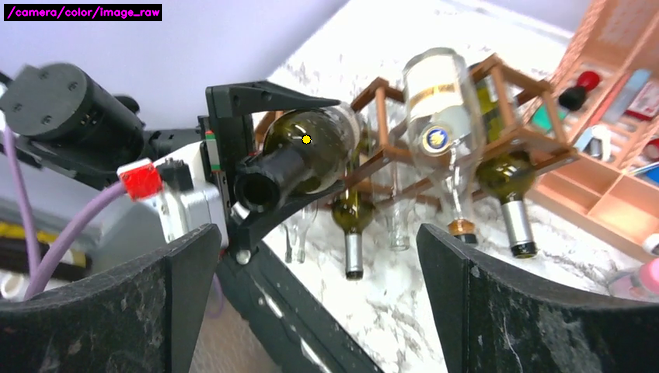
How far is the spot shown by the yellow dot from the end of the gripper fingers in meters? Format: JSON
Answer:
{"estimate_m": 0.130}
